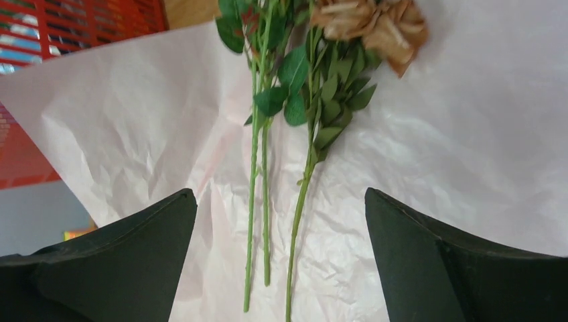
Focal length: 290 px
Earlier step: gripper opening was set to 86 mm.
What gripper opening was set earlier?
The gripper opening was set to 86 mm.
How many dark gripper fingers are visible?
There are two dark gripper fingers.
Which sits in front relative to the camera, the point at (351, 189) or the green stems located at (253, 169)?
the point at (351, 189)
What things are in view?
Green stems with leaves, a brown bloom, a white sheet, a red basket, gripper fingers
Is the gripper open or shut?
The gripper is open.
